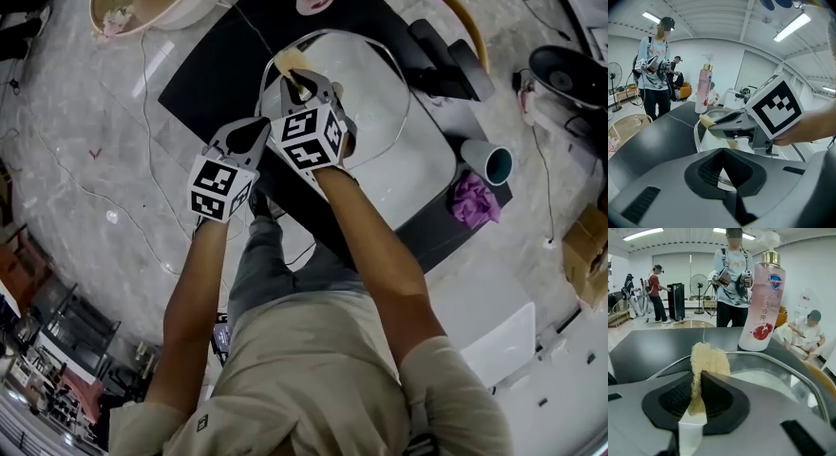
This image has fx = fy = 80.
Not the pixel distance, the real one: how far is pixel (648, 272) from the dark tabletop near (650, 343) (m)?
4.59

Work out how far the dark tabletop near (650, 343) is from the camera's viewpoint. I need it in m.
0.17

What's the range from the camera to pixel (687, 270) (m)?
2.69

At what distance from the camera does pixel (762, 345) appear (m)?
0.20

